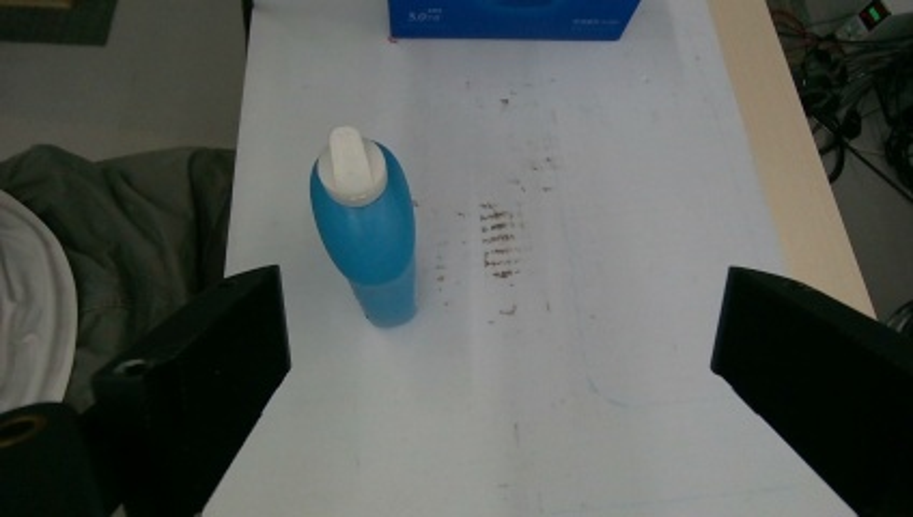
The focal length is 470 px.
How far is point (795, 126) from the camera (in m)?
0.499
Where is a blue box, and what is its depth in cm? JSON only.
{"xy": [541, 22], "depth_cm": 47.2}
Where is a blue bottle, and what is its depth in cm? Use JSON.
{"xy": [360, 188], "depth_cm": 22.8}
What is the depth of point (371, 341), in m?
0.388
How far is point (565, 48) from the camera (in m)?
0.494
